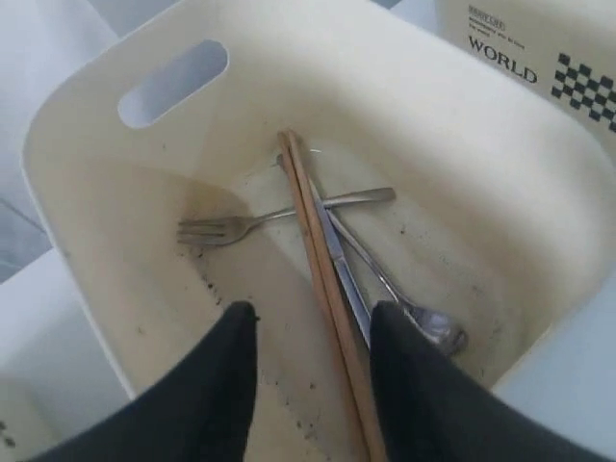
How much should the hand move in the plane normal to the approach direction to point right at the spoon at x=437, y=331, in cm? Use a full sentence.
The in-plane displacement from the gripper axis to the spoon at x=437, y=331 amounts to 7.4 cm right and 9.1 cm down.
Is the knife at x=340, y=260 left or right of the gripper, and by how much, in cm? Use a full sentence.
The left/right gap between the gripper fingers and the knife at x=340, y=260 measures 2.0 cm right.
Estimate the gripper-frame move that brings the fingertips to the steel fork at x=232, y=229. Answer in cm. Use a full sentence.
The fingertips will meet the steel fork at x=232, y=229 after a gripper-frame move of 5.7 cm left, 6.5 cm down and 22.2 cm forward.
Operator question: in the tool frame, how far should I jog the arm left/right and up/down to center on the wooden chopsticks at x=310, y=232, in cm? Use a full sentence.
To center the wooden chopsticks at x=310, y=232 on the tool axis, the gripper moves 0.1 cm right and 5.7 cm down.
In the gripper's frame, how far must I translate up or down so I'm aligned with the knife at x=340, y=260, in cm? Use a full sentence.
The up/down offset of the knife at x=340, y=260 from the tool axis, in the end effector's frame, is 6.7 cm down.
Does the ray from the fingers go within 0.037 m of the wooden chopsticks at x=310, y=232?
No
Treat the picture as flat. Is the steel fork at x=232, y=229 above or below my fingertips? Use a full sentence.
The steel fork at x=232, y=229 appears above the fingertips in the picture.
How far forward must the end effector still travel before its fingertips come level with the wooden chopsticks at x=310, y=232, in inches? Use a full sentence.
The axial distance from the jaws to the wooden chopsticks at x=310, y=232 is 7.8 in.
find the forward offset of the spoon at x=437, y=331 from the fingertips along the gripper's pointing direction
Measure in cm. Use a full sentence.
The approach depth from the fingertips to the spoon at x=437, y=331 is about 13.3 cm.
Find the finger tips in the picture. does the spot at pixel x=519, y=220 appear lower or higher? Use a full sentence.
In the picture, the spot at pixel x=519, y=220 appears higher than the finger tips.
